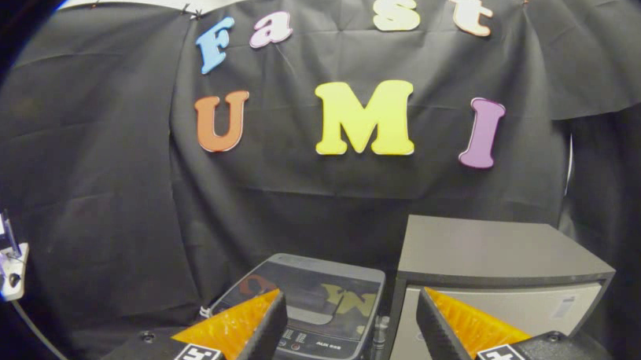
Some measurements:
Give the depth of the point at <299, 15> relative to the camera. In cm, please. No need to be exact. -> about 90 cm
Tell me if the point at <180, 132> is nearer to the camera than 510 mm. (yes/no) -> no
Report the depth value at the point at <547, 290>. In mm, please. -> about 207 mm
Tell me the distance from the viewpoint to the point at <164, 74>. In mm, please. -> about 979 mm
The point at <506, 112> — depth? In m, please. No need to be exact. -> about 0.70 m
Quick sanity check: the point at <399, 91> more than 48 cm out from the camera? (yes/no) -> yes
